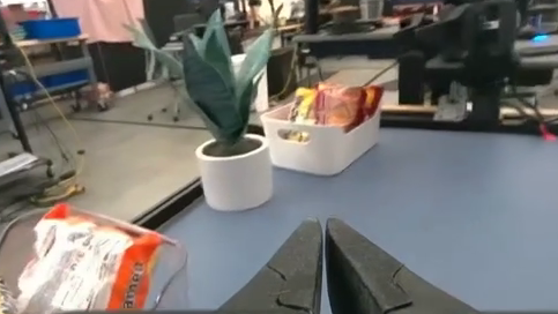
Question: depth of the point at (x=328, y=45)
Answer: roughly 1.23 m

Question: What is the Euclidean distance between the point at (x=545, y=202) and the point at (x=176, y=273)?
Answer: roughly 0.42 m

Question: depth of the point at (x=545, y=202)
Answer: roughly 0.41 m

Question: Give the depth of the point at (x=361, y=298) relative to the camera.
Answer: roughly 0.07 m

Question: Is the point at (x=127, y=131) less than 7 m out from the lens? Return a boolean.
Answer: true

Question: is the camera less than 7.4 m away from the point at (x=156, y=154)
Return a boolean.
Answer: true

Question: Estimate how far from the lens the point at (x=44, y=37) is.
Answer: roughly 3.83 m

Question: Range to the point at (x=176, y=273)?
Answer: roughly 0.20 m

